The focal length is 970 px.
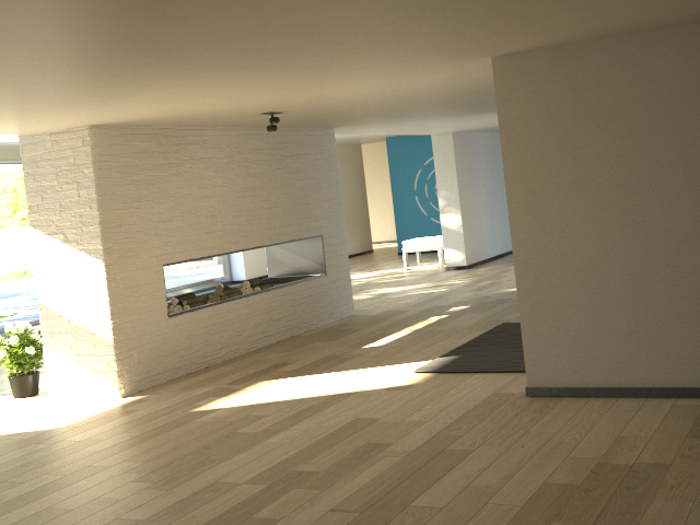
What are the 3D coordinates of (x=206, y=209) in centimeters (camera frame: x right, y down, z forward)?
(-119, -44, 794)

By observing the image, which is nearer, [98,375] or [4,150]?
[98,375]

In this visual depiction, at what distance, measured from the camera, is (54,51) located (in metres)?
3.70

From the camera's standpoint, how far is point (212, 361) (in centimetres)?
790

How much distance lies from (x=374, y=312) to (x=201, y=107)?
4233 millimetres

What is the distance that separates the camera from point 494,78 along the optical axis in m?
5.51

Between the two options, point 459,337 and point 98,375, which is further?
point 459,337

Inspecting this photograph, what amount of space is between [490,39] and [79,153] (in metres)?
3.32

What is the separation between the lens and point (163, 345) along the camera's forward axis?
7351 mm

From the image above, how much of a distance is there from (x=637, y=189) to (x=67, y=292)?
13.3ft

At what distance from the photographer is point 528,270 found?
556cm

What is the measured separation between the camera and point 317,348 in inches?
323

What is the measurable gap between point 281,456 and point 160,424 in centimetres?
129

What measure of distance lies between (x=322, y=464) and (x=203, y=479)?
0.57m

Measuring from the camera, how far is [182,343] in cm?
755

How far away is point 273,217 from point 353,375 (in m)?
2.47

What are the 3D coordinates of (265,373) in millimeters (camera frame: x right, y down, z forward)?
(-635, 827, 7281)

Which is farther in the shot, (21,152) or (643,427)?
(21,152)

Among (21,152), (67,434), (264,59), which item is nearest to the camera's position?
(264,59)

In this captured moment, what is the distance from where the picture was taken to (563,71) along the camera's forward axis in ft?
17.5

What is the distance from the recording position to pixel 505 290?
10.9 metres

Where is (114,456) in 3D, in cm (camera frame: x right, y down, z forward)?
(-127, 105, 526)

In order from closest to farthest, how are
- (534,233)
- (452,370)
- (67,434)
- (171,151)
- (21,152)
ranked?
(534,233), (67,434), (452,370), (21,152), (171,151)
